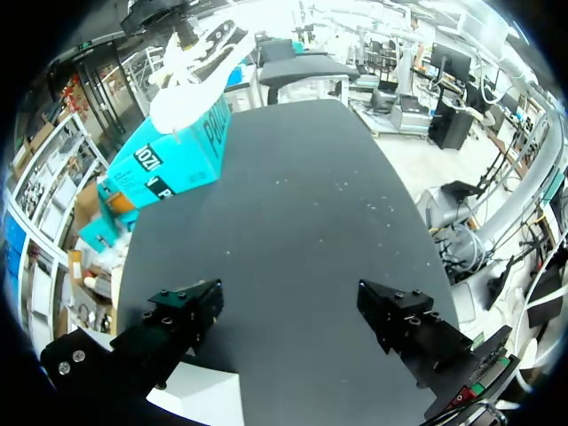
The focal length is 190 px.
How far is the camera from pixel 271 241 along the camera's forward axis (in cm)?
31.6

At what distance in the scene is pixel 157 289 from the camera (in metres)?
0.28

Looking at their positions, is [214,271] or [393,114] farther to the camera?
[393,114]

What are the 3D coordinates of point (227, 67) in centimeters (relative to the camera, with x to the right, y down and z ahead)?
(-7.8, -19.0, 17.0)

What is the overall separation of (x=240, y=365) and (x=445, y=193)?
1.20 metres

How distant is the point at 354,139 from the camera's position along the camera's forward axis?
0.45 meters

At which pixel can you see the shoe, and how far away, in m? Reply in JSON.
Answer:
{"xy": [191, 75], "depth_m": 0.156}

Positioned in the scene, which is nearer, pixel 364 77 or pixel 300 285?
pixel 300 285

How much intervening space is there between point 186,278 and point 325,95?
9.608 feet

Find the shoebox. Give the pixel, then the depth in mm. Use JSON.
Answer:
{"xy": [169, 156], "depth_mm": 325}

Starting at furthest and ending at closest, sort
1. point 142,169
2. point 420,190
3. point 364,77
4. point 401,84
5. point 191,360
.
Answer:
point 364,77, point 401,84, point 420,190, point 142,169, point 191,360

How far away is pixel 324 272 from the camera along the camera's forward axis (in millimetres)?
274

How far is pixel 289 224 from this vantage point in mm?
329

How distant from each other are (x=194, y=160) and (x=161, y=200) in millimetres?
172

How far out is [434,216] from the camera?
0.81 m

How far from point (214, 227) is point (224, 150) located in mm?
262

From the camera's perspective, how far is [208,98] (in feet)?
0.58

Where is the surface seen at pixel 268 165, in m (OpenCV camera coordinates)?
(-0.049, -0.123, 0.424)

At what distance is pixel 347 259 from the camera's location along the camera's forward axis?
0.922ft
